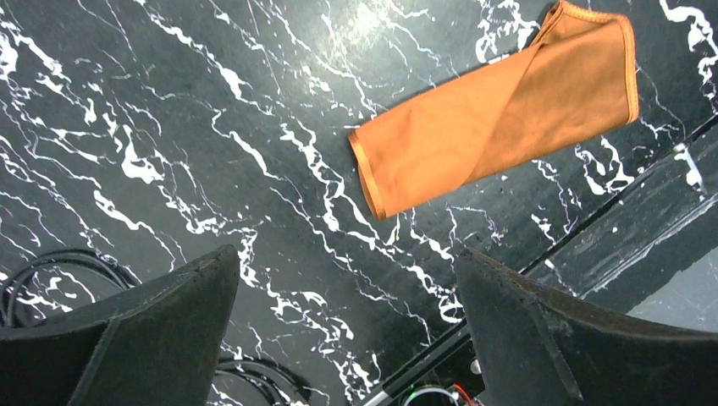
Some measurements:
By my estimate, the surface at [102, 233] is 36.9 cm from the camera.
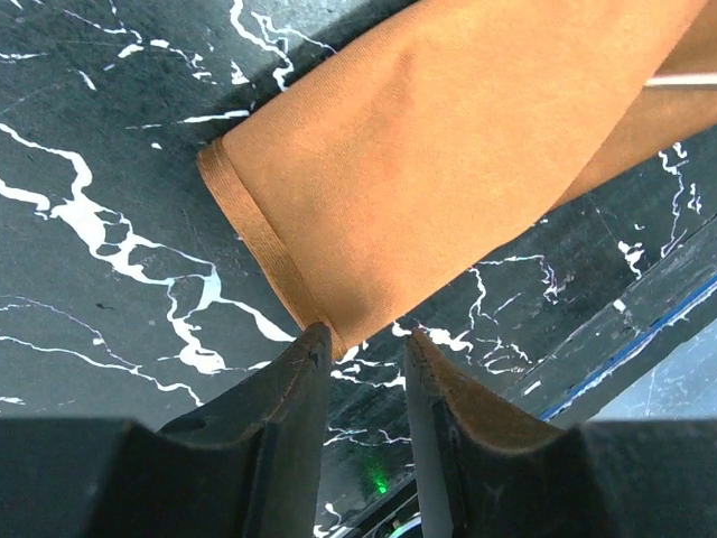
By my estimate, the surface at [539, 416] is 34.4 cm from the camera.
